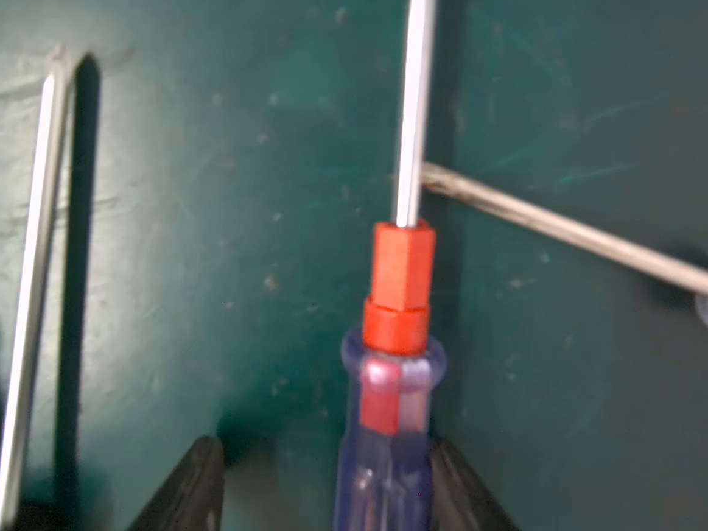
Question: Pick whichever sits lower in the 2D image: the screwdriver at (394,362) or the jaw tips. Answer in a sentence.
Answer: In the 2D image, the jaw tips appear lower than the screwdriver at (394,362).

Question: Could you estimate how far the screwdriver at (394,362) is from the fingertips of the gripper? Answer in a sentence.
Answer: The gap between the jaw tips and the screwdriver at (394,362) is about 1.3 inches.

